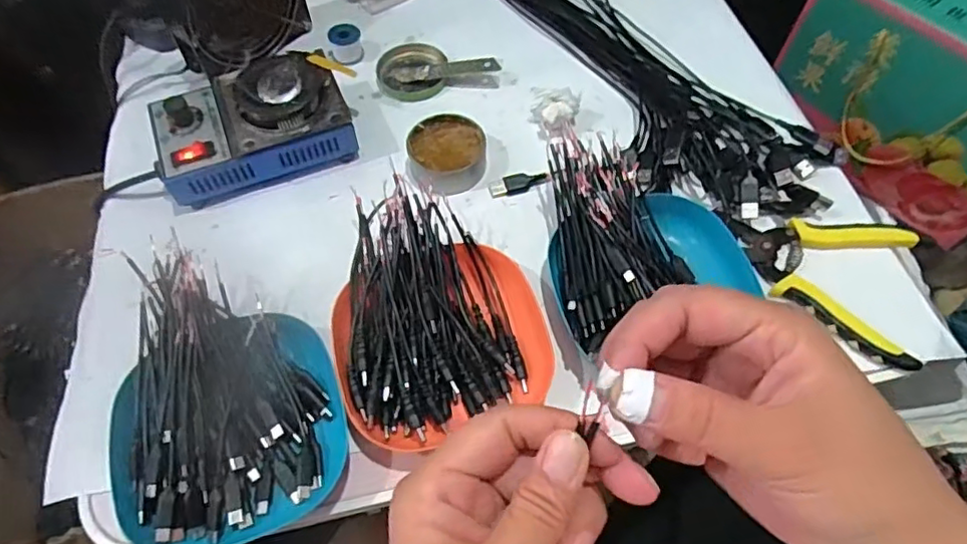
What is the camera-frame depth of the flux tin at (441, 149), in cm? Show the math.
Edges: (446, 113), (446, 195)
Physical span across the line of sight ≈ 6.8 cm
Span in the image = 195 - 113 = 82 px
Focal length ≈ 610 px
Depth = focal length * physical span / span in the image = 610 * 6.8 / 82 = 50.6 cm
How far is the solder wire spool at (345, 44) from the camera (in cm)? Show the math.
Edges: (345, 23), (345, 65)
Physical span across the line of sight ≈ 3.9 cm
Span in the image = 65 - 23 = 42 px
Depth = focal length * physical span / span in the image = 610 * 3.9 / 42 = 56.6 cm
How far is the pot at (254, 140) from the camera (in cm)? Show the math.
Edges: (156, 169), (349, 108)
Physical span across the line of sight ≈ 16.6 cm
Span in the image = sqrt((349 - 156)^2 + (169 - 108)^2) = 202 px
Depth = focal length * physical span / span in the image = 610 * 16.6 / 202 = 50.1 cm
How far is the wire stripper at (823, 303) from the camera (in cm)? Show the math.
Edges: (733, 235), (917, 235)
Physical span across the line of sight ≈ 13.6 cm
Span in the image = 917 - 733 = 184 px
Depth = focal length * physical span / span in the image = 610 * 13.6 / 184 = 45.1 cm
